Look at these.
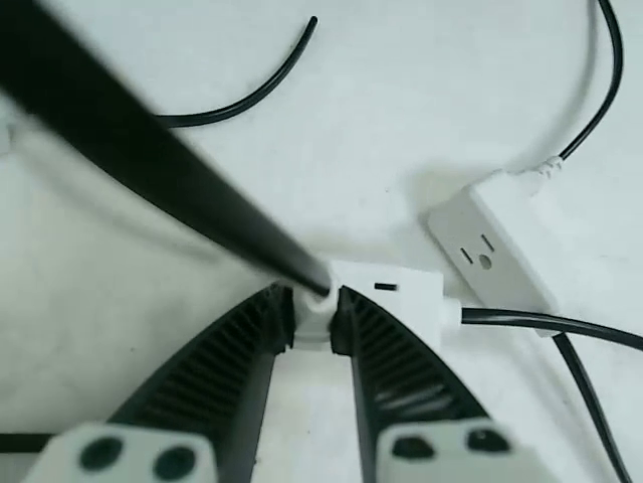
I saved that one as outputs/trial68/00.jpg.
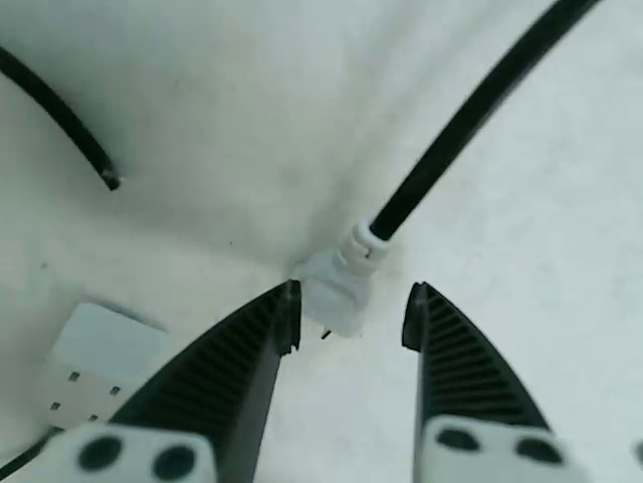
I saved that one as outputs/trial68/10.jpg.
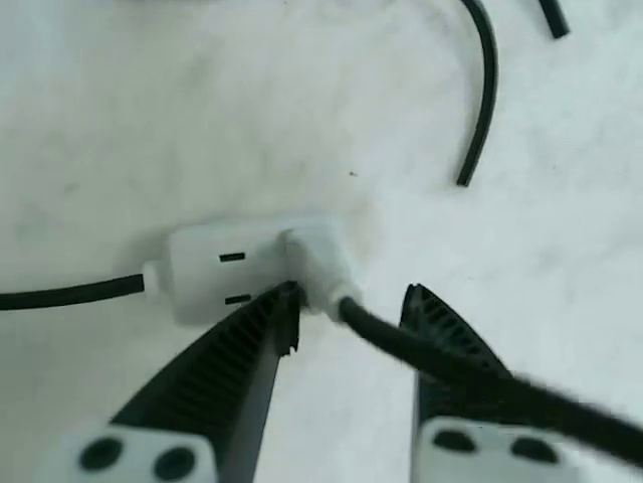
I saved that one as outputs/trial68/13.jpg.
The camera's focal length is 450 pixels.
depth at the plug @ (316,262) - 125 mm.
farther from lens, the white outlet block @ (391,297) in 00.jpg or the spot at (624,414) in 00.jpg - The spot at (624,414) in 00.jpg.
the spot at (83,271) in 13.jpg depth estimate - 134 mm.
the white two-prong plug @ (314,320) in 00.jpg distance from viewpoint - 127 mm.
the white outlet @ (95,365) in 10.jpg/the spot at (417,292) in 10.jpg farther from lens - The white outlet @ (95,365) in 10.jpg.
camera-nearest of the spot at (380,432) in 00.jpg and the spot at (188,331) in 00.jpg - The spot at (380,432) in 00.jpg.
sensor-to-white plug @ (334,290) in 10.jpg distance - 127 mm.
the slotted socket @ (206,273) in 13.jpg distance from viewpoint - 136 mm.
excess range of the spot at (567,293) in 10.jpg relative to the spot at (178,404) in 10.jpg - 46 mm.
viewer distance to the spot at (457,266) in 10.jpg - 127 mm.
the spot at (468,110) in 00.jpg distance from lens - 197 mm.
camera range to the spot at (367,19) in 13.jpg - 144 mm.
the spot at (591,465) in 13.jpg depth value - 162 mm.
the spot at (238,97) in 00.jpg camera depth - 180 mm.
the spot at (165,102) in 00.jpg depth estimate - 174 mm.
